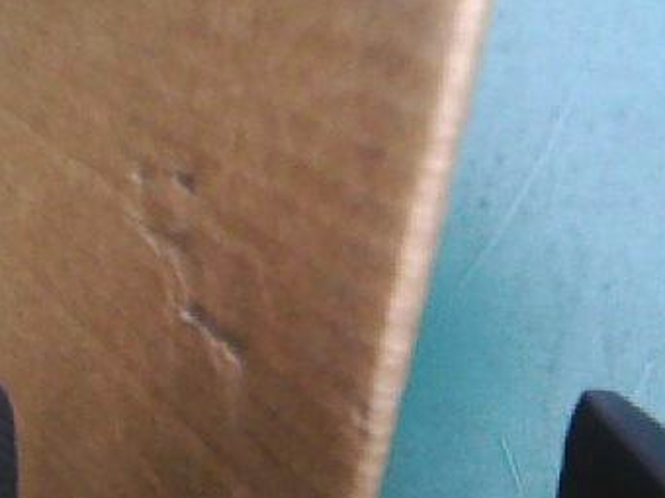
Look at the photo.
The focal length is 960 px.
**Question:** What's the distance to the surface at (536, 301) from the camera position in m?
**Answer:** 0.213

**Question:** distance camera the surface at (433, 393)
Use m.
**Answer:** 0.216

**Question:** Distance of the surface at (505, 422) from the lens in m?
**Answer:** 0.216

